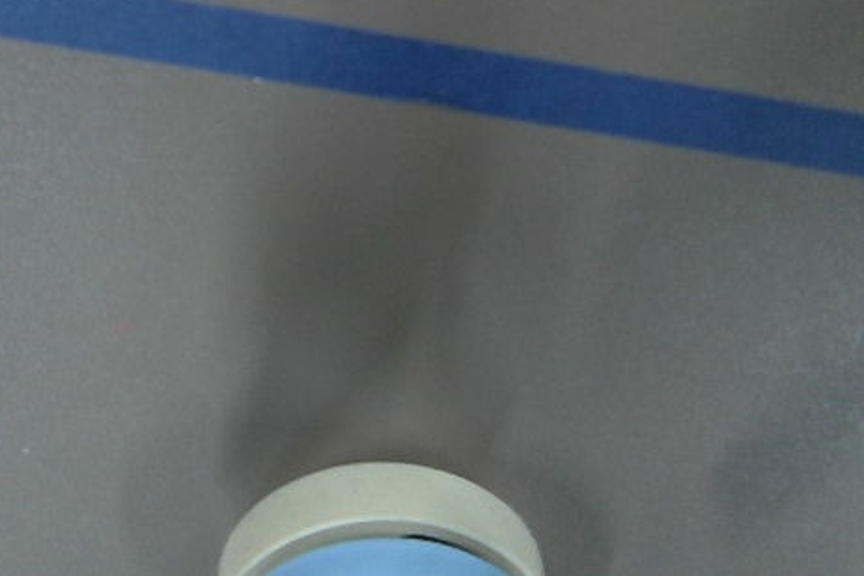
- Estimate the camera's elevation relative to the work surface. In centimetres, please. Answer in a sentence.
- It's 13.6cm up.
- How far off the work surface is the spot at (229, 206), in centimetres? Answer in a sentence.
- It's 0.0cm up.
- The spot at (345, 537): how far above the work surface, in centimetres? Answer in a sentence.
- It's 1.8cm up.
